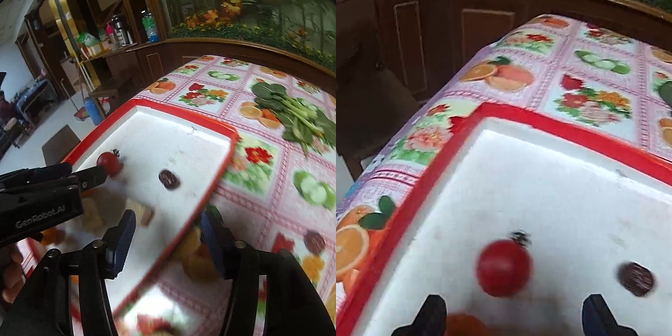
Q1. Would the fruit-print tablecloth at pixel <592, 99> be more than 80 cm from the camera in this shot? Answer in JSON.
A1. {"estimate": false}

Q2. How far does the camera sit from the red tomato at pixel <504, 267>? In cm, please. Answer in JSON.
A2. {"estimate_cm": 14.6}

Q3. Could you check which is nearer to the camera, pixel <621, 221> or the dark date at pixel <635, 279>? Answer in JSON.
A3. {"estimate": "dark date at pixel <635, 279>"}

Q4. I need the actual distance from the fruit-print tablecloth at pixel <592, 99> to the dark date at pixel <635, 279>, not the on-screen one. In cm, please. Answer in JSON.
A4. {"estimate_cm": 22.3}

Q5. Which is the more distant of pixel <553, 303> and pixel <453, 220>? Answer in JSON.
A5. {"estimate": "pixel <453, 220>"}

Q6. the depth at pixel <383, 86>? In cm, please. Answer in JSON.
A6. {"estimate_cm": 87.1}

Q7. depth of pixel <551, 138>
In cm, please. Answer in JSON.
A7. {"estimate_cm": 24.1}

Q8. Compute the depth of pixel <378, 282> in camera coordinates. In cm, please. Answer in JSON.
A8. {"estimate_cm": 14.9}

